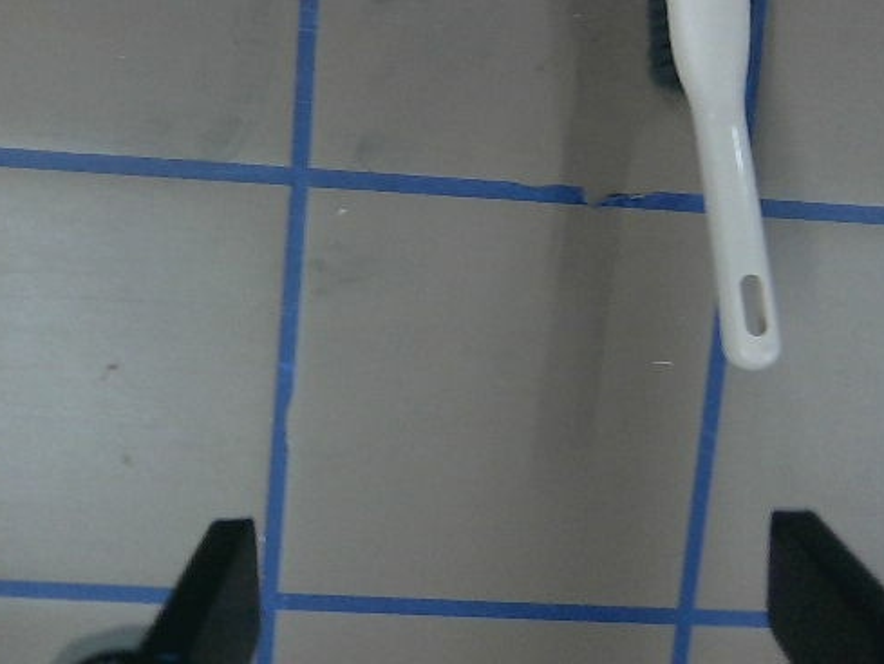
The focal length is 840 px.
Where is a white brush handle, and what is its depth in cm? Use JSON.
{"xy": [745, 297], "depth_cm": 39.4}
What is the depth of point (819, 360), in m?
0.472
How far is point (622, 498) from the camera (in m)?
0.474
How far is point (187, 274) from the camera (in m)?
0.449
